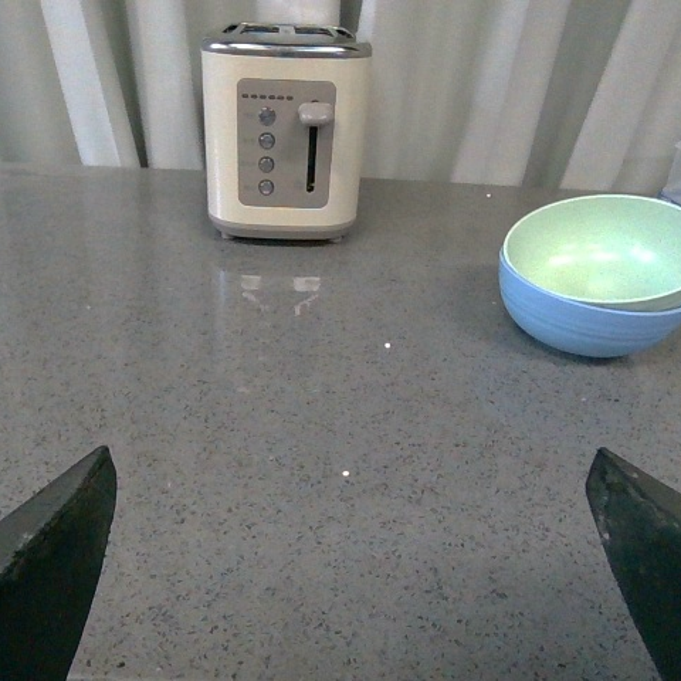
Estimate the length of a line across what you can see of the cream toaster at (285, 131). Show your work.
Actual size ≈ 14.3 cm
Edges: (204, 129), (363, 133)
Size in pixels = √((363 - 204)² + (133 - 129)²) = 159 px
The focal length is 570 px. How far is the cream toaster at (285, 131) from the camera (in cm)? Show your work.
Distance from the camera = focal length · actual size / size in pixels = 570 · 14.3 / 159 = 51.3 cm
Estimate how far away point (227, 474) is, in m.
0.301
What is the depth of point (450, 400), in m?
0.363
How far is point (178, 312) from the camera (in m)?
0.449
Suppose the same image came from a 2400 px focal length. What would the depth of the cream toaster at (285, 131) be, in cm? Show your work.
Distance from the camera = focal length · actual size / size in pixels = 2400 · 14.3 / 159 = 215.8 cm
